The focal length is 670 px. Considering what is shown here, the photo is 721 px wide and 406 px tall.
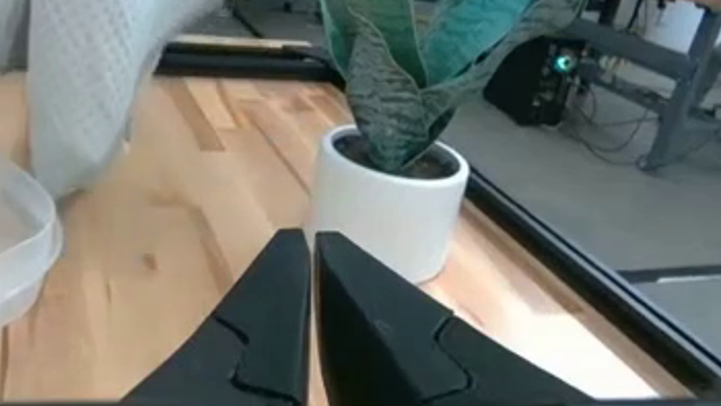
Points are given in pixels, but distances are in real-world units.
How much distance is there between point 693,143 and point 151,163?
3493 millimetres

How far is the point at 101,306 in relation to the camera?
35.9 cm

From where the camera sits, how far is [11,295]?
29.2 centimetres

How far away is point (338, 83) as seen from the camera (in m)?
0.82

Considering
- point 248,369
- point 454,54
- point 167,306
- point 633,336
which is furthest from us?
point 633,336

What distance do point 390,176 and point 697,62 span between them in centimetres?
312.1

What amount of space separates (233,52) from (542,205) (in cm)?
198.4

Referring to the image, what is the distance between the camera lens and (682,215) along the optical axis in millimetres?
2784

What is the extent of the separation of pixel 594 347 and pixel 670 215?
2.55 metres

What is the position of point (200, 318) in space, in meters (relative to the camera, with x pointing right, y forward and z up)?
(-0.090, 0.371, -0.064)

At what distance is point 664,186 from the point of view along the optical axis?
302.9 cm

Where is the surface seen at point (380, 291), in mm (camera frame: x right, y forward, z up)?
(2, 84, -11)

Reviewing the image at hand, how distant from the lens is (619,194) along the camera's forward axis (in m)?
2.86

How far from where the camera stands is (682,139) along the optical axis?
3424 mm

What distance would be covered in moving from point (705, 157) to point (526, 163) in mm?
1102

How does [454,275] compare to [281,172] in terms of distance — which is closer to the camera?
[454,275]

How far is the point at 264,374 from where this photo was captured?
6.3 cm

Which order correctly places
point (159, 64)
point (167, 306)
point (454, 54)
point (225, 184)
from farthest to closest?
1. point (159, 64)
2. point (225, 184)
3. point (454, 54)
4. point (167, 306)

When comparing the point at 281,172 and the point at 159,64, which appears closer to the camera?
the point at 281,172

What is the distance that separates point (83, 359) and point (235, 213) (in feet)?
0.60

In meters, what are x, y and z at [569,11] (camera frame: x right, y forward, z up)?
(0.106, 0.354, 0.099)

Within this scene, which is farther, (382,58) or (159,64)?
(159,64)

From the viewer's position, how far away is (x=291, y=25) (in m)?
4.40
